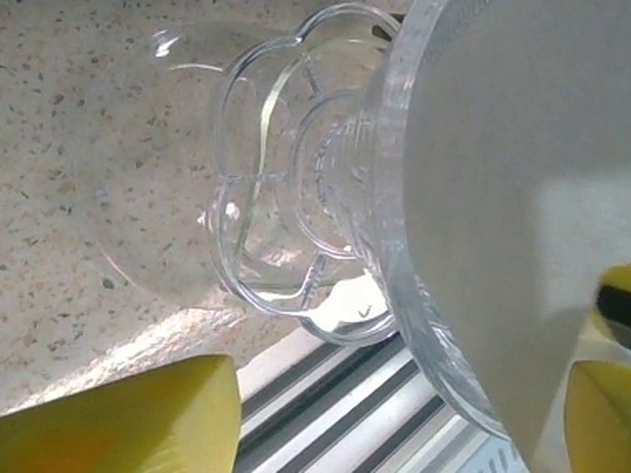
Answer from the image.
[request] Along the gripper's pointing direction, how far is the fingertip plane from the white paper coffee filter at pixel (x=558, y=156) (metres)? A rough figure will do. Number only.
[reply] 0.02
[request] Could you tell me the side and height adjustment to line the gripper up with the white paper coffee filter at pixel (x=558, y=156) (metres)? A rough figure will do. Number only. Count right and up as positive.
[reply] (+0.02, +0.03)
